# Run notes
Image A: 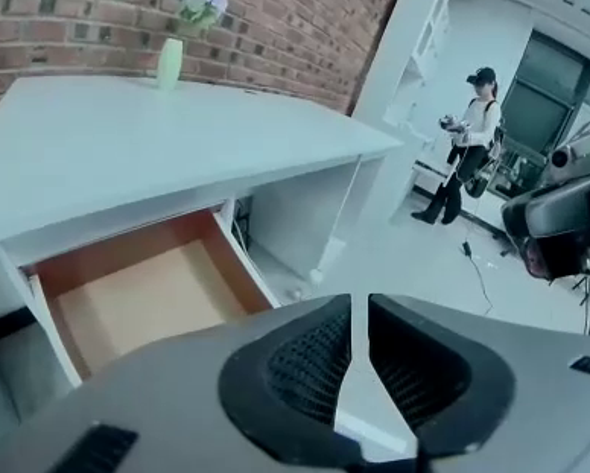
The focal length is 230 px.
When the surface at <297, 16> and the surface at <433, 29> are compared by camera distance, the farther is the surface at <433, 29>.
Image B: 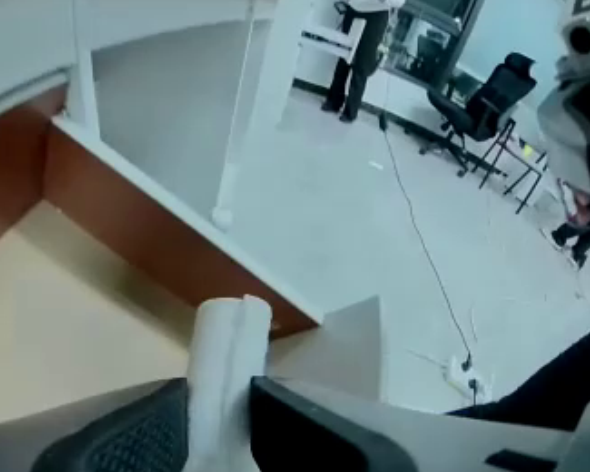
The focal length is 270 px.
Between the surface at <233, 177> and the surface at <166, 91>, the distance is 54.9cm.
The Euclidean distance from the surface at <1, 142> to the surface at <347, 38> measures 158.7cm.
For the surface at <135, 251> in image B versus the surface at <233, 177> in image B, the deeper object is the surface at <233, 177> in image B.
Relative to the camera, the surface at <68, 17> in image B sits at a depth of 9.7cm.
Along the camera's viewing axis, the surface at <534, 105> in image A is 149.5cm out.
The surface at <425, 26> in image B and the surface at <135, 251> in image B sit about 356.1cm from each other.
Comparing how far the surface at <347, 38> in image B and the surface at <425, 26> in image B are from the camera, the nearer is the surface at <347, 38> in image B.
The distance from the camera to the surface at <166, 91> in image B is 63.1cm.
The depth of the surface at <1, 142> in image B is 9.5cm.
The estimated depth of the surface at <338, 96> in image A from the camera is 139.6cm.
